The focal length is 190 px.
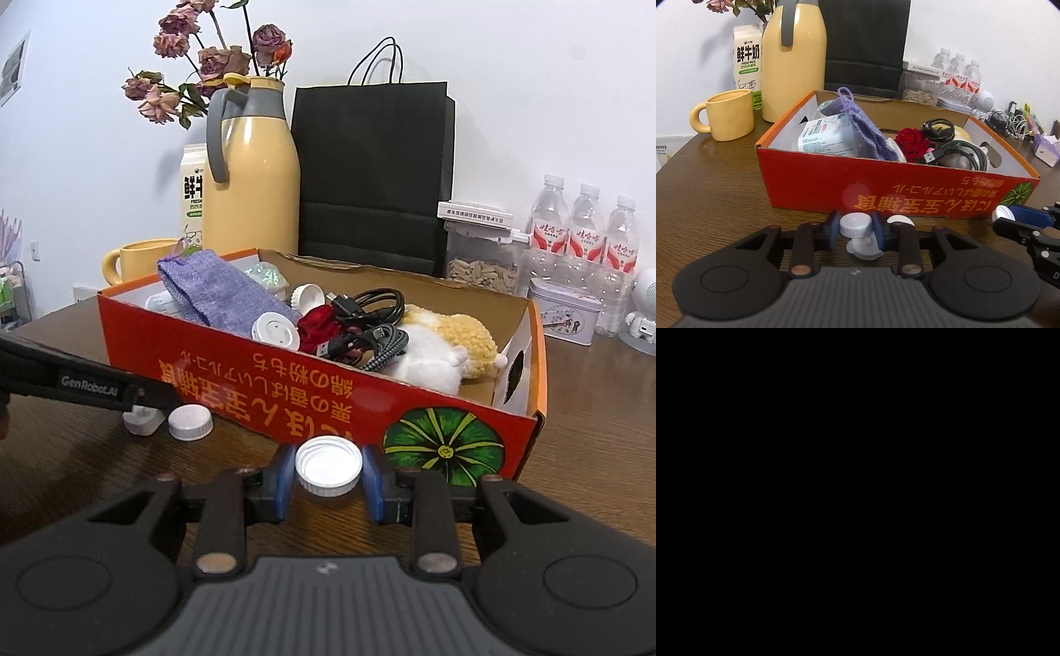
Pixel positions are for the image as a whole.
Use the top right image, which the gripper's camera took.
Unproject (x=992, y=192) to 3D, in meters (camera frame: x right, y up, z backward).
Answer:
(0.145, -0.026, -0.163)

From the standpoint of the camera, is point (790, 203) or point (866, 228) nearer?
point (866, 228)

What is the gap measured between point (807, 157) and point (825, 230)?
0.06m

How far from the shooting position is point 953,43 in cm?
47.2

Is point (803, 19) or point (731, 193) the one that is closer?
point (731, 193)

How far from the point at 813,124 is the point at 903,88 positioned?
0.37 meters

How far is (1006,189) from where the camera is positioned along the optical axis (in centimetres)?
16.0

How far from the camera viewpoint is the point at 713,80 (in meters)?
0.49

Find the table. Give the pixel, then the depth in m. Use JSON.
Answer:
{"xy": [718, 191], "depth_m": 0.184}

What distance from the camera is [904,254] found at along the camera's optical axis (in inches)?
2.79

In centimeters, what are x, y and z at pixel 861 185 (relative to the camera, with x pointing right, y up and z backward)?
(0.4, -1.4, -15.6)

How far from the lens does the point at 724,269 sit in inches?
1.94

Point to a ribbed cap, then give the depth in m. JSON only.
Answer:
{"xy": [855, 226], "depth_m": 0.132}

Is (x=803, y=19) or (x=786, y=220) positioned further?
(x=803, y=19)

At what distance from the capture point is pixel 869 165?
0.14m

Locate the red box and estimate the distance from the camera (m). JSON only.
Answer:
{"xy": [832, 182], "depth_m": 0.154}

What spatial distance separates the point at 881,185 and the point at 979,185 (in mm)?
99

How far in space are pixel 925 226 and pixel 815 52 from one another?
1.109 ft

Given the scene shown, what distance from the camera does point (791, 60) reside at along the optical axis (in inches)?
11.19

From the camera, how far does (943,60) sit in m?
0.49
